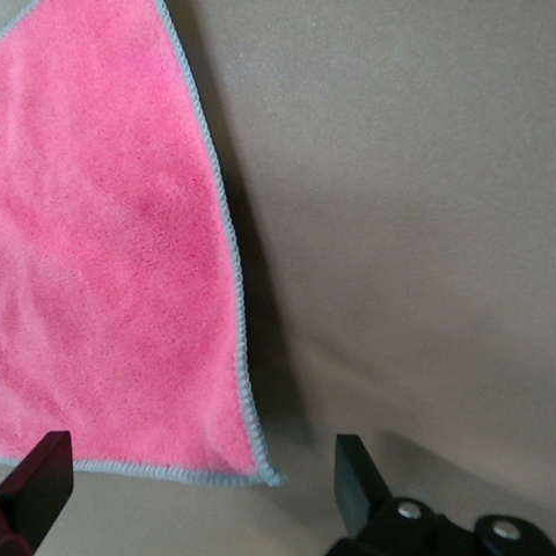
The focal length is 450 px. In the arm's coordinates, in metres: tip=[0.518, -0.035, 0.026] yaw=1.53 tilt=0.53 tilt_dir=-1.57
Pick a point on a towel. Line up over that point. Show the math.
Towel: pixel (61, 161)
Going straight down, the gripper lands at: (232, 423)
Gap right in the picture: about -0.104 m
Gap up in the picture: about 0.111 m
Picture right, in the arm's axes = (cos(yaw), sin(yaw)) = (cos(1.53), sin(1.53)) = (0.041, 0.999)
Picture up, in the arm's axes = (-sin(yaw), cos(yaw)) = (-0.999, 0.041)
Move = gap right * picture right + gap up * picture up = -0.104 * (0.041, 0.999) + 0.111 * (-0.999, 0.041) = (-0.115, -0.099) m
Target = tip + move = (0.518, -0.035) + (-0.115, -0.099) = (0.403, -0.134) m
Distance to move = sqrt((-0.115)^2 + (-0.099)^2) = 0.152 m
Lined up already (within 0.02 m)? 0.152 >= 0.02, so no
